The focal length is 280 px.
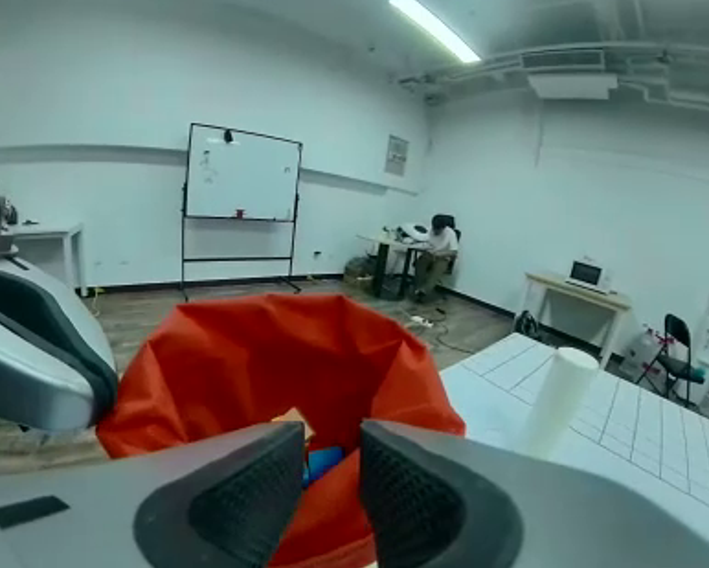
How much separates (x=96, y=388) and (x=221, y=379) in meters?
0.10

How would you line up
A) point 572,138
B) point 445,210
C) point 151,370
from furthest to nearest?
1. point 445,210
2. point 572,138
3. point 151,370

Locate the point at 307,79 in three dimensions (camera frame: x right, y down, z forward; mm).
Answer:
(-515, -2393, 2791)

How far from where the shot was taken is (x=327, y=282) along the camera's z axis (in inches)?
148.70

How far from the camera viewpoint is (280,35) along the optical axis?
7.945 feet

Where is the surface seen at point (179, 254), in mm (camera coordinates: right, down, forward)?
(-1808, -307, 2546)

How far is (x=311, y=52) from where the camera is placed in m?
2.70

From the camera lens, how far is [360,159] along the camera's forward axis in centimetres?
357.8

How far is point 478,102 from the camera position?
11.587 ft

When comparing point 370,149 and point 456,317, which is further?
point 370,149

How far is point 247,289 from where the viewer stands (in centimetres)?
294.0

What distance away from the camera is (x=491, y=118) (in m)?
3.43

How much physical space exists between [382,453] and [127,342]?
87.06 inches

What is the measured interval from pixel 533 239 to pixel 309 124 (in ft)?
10.09

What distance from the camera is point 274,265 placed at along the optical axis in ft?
10.76

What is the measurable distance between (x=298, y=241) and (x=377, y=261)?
3.507ft

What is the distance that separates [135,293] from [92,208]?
0.93 m

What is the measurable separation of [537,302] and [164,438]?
12.537ft

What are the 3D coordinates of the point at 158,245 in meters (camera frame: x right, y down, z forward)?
(-1.953, -0.390, 2.391)

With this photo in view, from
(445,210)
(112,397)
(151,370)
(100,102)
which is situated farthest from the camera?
(445,210)

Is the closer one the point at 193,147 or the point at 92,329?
the point at 92,329

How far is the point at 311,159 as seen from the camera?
3.15 meters

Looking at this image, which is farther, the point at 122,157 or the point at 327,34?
the point at 327,34
